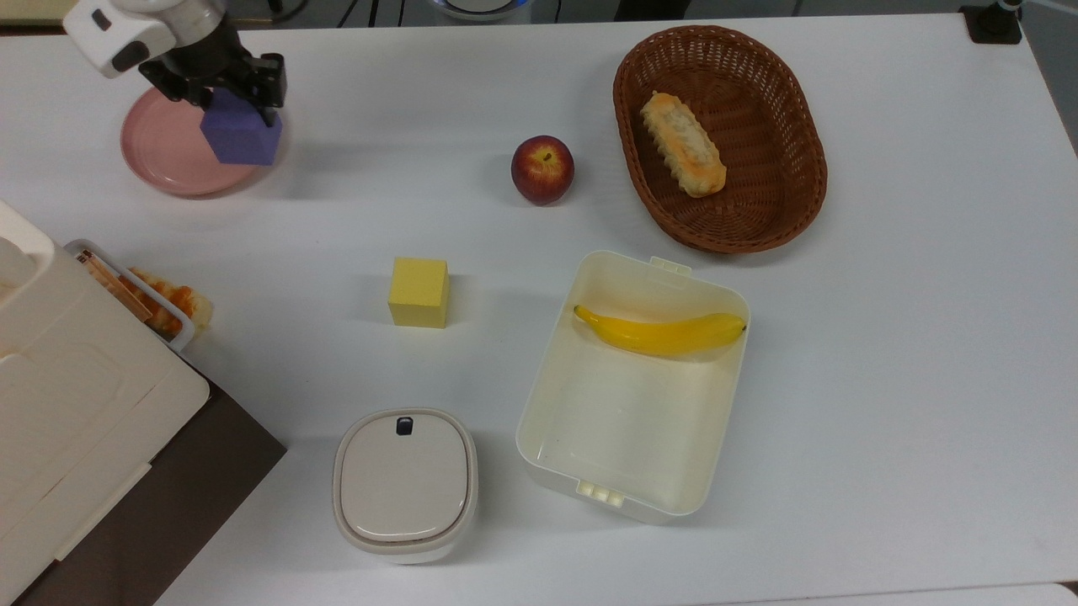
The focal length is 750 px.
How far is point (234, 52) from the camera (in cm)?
71.3
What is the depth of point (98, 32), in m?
0.62
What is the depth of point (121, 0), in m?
0.60
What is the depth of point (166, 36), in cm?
63.4
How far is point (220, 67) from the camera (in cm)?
70.6
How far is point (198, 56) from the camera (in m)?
0.68
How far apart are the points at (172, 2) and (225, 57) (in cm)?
9.2
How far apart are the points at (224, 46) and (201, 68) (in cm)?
2.9
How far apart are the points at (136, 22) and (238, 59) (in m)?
0.12
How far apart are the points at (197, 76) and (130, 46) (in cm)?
8.1
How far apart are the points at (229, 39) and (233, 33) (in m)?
0.01
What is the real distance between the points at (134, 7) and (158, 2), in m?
0.02
